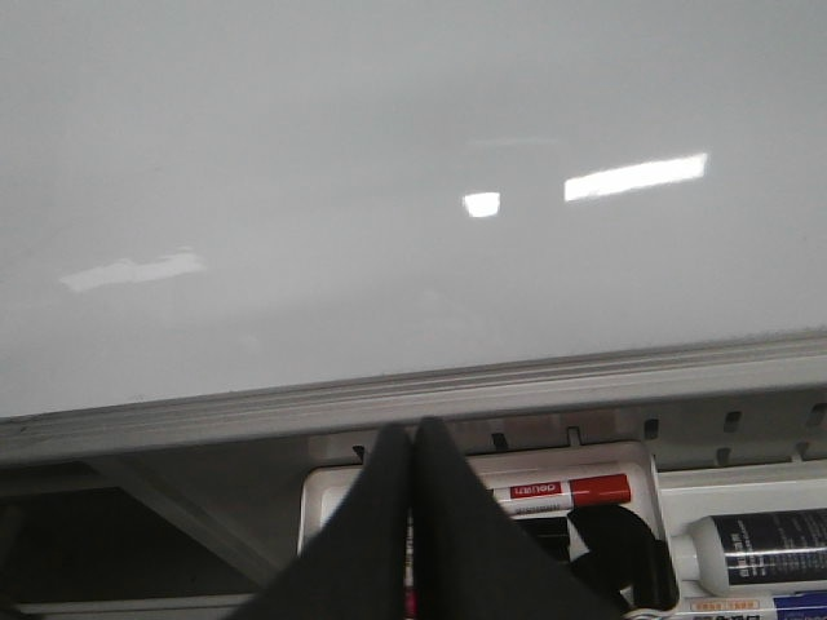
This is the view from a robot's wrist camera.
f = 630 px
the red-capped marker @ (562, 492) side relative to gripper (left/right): Right
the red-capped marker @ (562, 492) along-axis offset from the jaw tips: 187 mm
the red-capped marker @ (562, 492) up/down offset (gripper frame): 151 mm down
